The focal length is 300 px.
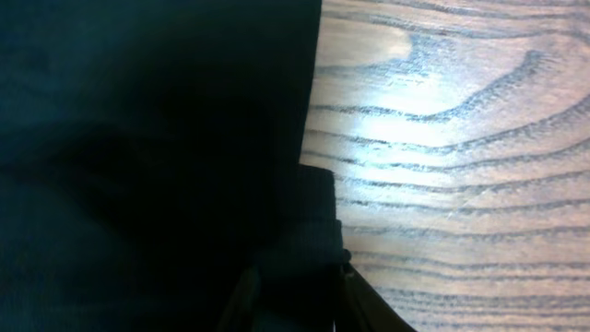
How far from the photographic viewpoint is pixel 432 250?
0.097 meters

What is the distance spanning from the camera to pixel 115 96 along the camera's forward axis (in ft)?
0.313

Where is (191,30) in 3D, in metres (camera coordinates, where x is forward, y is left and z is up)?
(0.092, 0.032, 0.042)

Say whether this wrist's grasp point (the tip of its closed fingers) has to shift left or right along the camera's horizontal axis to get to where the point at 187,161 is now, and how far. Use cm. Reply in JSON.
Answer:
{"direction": "left", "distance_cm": 3.4}

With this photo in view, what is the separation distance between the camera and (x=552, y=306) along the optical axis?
98 millimetres

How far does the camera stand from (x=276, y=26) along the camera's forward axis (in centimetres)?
9.0

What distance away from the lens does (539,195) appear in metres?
0.095

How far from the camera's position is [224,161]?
0.095 meters

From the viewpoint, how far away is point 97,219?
0.331ft

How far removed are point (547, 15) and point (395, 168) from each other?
6.4 cm

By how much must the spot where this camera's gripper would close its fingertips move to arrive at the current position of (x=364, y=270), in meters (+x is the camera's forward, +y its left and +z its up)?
(0.003, -0.024, -0.001)

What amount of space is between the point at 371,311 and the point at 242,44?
0.080 m

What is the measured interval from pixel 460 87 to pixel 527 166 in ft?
0.109

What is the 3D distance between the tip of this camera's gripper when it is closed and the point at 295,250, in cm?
0.7

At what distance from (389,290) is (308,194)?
0.139 ft

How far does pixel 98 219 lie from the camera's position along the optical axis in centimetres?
10.1

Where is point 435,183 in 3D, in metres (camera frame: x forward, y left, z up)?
(0.095, -0.045, -0.006)

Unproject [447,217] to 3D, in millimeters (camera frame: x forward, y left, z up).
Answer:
(96, -49, -16)

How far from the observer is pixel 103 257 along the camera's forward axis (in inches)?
4.05

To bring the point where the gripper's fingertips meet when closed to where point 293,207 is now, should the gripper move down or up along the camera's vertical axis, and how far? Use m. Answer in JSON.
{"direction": "up", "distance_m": 0.021}

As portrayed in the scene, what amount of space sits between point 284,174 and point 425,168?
45 millimetres

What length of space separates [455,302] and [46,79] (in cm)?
15.2
